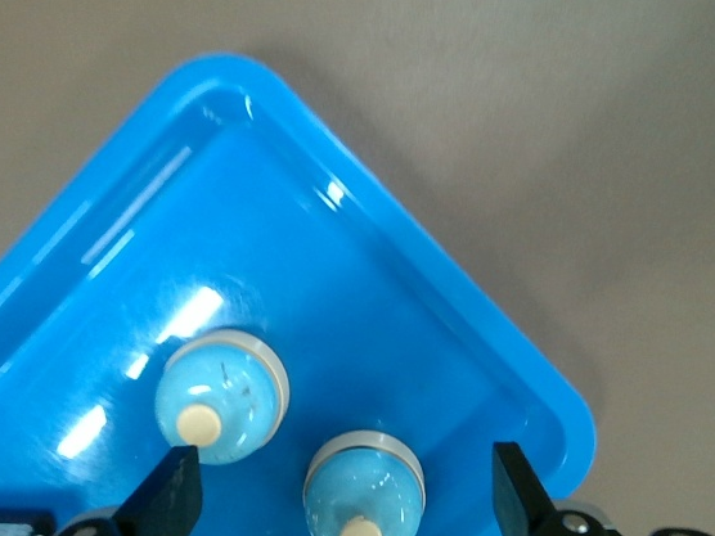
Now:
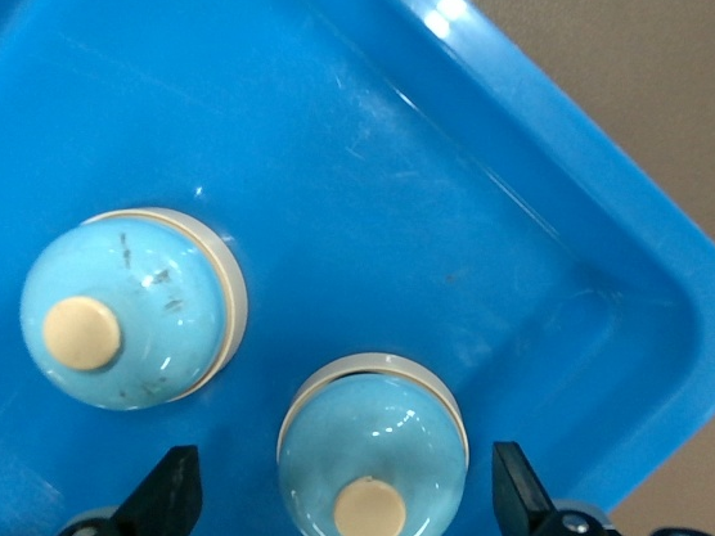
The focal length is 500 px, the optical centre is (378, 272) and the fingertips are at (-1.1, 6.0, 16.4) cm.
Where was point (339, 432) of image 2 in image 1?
[345, 486]
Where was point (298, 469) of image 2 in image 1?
[318, 506]
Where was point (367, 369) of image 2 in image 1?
[365, 445]
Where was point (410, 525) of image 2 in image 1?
out of view
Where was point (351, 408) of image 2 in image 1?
[353, 470]
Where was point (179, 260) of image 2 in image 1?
[255, 379]
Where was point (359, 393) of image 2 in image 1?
[358, 462]
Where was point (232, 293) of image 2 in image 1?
[282, 393]
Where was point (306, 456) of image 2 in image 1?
[324, 498]
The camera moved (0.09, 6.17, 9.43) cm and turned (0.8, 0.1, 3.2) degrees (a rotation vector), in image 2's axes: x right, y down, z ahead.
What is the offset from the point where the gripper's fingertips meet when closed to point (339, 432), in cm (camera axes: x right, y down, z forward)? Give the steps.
Match in image 1: (345, 486)
Lens distortion: small
Corrected for the turn = (345, 486) rotated by (-0.8, -0.1, -3.2) degrees = (356, 496)
Shift in y = 496 - 432 = 64 px
Pixels from centre = 496 - 272 = 224 px
Depth = (focal length * move down - pixels from centre * move ahead) / shift = (500 * 6.17 - 224 * 9.43) / 64 = (3085 - 2112.32) / 64 = 972.68 / 64 = 15.2 cm
Right of the camera = (x - centre x) * depth / focal length = (339 - 378) * 15.2 / 500 = -1.2 cm
Down from the camera = (y - centre y) * depth / focal length = (432 - 272) * 15.2 / 500 = 4.9 cm
Offset = (right, down, depth) - fingertips = (-1.2, 4.9, 15.2) - (-1.1, 6.0, 16.4) = (-0.1, -1.1, -1.2) cm
Between the fingers? maybe
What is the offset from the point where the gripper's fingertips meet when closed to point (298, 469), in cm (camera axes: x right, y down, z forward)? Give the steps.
Match in image 1: (318, 506)
Lens distortion: small
Corrected for the turn = (318, 506) rotated by (-0.8, -0.1, -3.2) degrees = (330, 518)
Shift in y = 518 - 469 = 49 px
Pixels from centre = 518 - 272 = 246 px
Depth = (focal length * move down - pixels from centre * move ahead) / shift = (500 * 6.17 - 246 * 9.43) / 49 = (3085 - 2319.78) / 49 = 765.22 / 49 = 15.6 cm
Right of the camera = (x - centre x) * depth / focal length = (298 - 378) * 15.6 / 500 = -2.5 cm
Down from the camera = (y - centre y) * depth / focal length = (469 - 272) * 15.6 / 500 = 6.1 cm
Offset = (right, down, depth) - fingertips = (-2.5, 6.1, 15.6) - (-1.1, 6.0, 16.4) = (-1.4, 0.1, -0.8) cm
Between the fingers? yes
